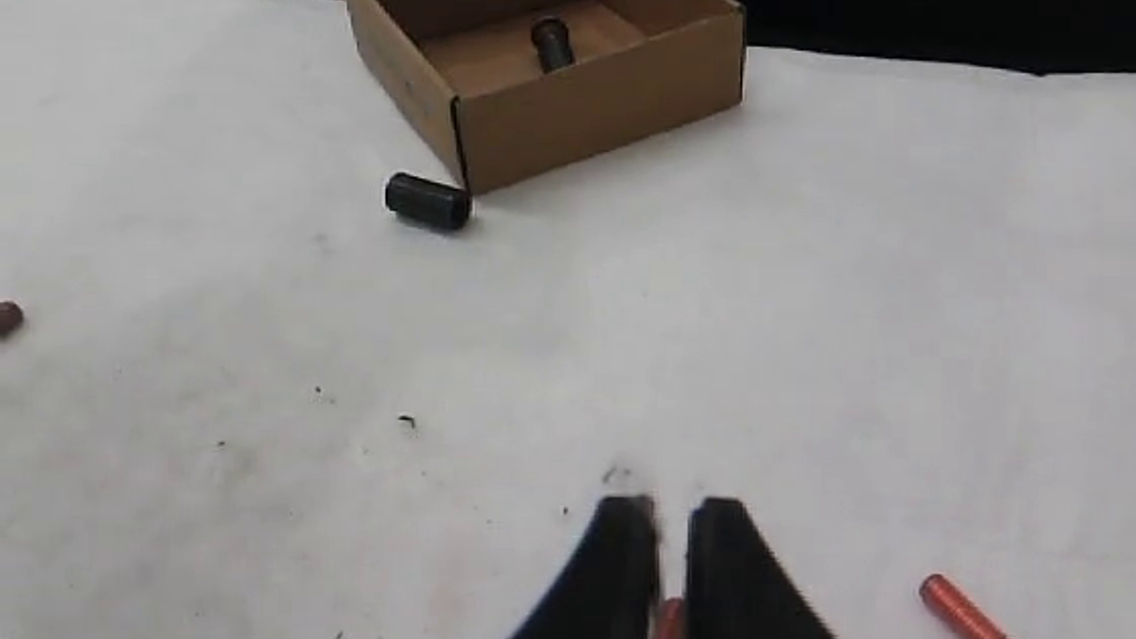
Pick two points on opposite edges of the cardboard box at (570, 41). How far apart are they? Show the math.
True size ≈ 17.8 cm
Opposite edges: (386, 87), (732, 1)
Size in the image = √((732 - 386)² + (87 - 1)²) = 357 px
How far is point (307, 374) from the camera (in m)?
0.374
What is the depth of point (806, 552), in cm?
30.8
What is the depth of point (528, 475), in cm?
33.5
